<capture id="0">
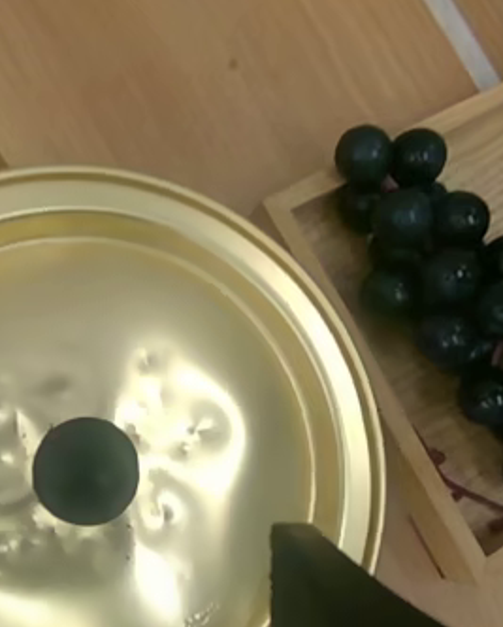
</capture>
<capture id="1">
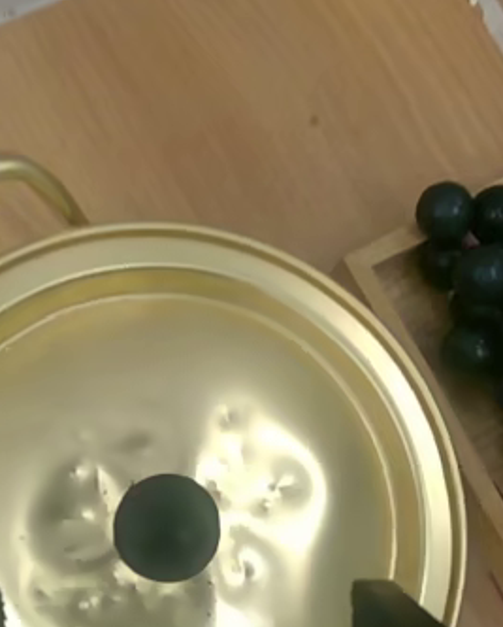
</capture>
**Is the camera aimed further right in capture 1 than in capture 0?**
no

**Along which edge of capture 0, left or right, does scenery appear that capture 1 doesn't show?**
right

